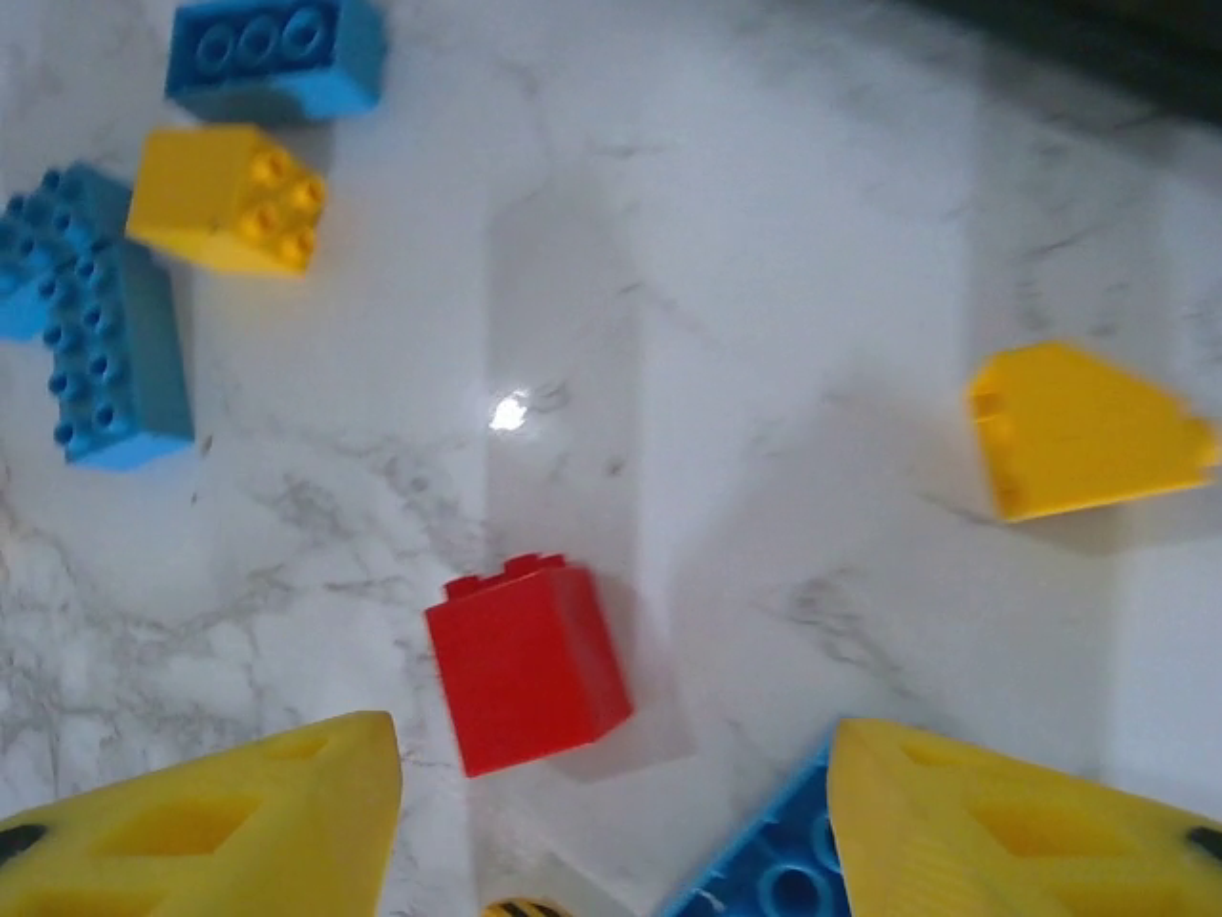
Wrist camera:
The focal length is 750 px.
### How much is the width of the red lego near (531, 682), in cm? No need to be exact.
4 centimeters.

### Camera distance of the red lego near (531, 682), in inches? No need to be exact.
6 inches.

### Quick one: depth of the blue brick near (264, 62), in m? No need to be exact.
0.22 meters.

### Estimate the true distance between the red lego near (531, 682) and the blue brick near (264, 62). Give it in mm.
195 millimeters.

